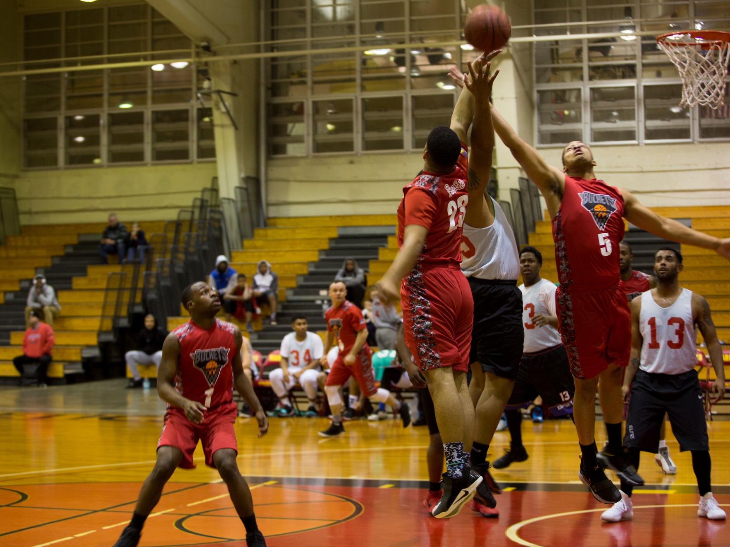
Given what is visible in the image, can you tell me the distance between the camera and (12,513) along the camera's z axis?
18.2ft

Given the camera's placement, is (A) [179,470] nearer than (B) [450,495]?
No

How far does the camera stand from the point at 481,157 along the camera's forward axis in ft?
14.8

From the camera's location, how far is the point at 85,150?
20.2 meters

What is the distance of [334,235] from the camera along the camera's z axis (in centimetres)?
1763

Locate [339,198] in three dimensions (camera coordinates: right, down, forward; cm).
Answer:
(-55, -165, 1842)

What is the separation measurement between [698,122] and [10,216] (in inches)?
610

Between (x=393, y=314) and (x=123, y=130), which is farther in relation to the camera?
(x=123, y=130)

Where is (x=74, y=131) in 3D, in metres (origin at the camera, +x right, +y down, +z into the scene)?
(-6.97, -3.42, 20.28)

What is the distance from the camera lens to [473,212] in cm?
478

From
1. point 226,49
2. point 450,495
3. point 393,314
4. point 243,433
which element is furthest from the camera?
point 226,49

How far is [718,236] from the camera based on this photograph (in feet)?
50.3

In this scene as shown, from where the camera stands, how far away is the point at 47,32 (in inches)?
805

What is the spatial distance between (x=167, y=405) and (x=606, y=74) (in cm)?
1499

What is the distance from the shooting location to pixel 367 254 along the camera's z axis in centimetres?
1669

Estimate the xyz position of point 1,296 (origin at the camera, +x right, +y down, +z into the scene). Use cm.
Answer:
(-757, 47, 1764)

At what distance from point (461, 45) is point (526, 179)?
282cm

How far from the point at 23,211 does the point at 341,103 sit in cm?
823

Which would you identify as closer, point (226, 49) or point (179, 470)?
point (179, 470)

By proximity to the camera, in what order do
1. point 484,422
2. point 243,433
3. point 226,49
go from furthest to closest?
point 226,49, point 243,433, point 484,422

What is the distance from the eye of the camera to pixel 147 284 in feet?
53.0

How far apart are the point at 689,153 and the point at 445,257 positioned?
14.2 metres

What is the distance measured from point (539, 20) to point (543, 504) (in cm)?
1403
